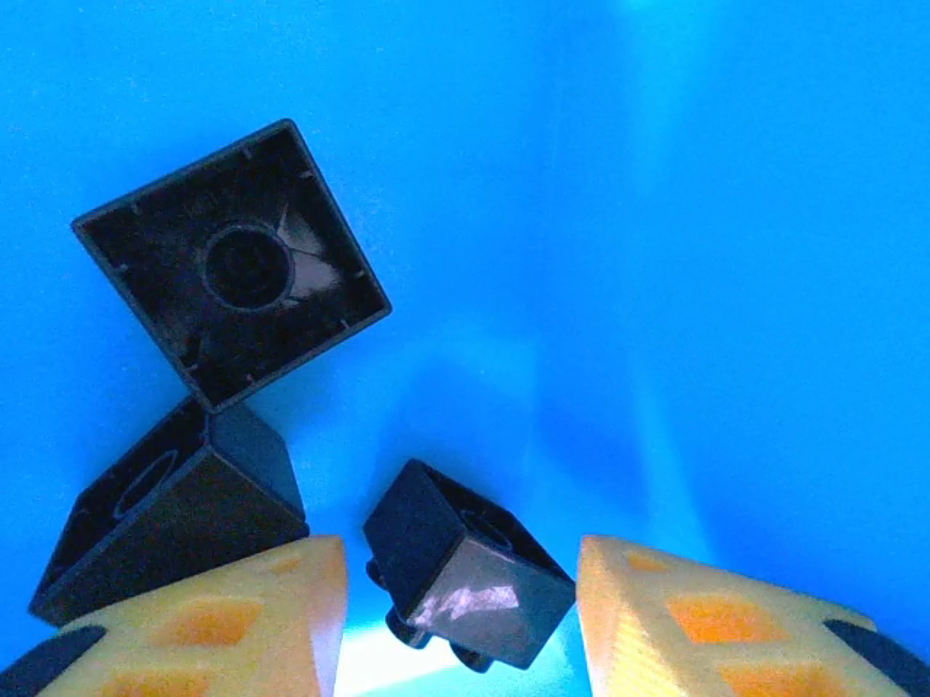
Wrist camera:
1. Which has fewer pixel columns between it and the image's right edge: the black block at (x=201, y=497) or the black cube at (x=470, y=580)?
the black cube
2. In a 1x2 grid whose cells are indexed by decreasing x, which cell contains the black block at (x=201, y=497), column 0 or column 1?
column 1
